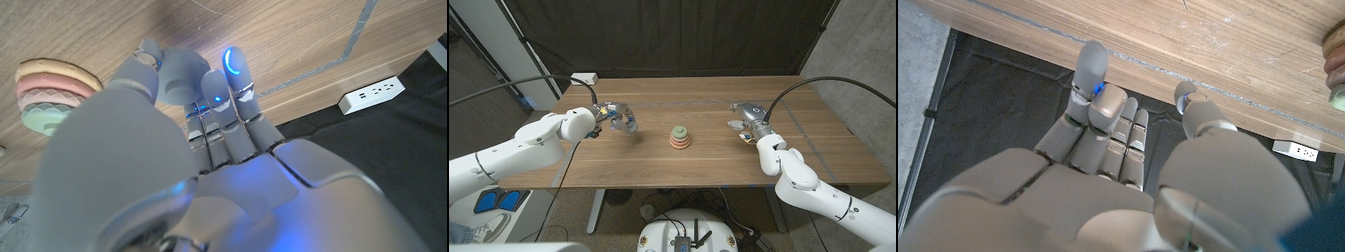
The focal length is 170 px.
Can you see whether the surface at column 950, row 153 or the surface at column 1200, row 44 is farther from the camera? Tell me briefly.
I think the surface at column 950, row 153.

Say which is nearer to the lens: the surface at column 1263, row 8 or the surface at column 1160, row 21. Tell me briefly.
The surface at column 1263, row 8 is nearer.

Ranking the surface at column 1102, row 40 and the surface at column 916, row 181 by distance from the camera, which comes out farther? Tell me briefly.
The more distant is the surface at column 916, row 181.

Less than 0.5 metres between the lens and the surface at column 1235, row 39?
Yes.

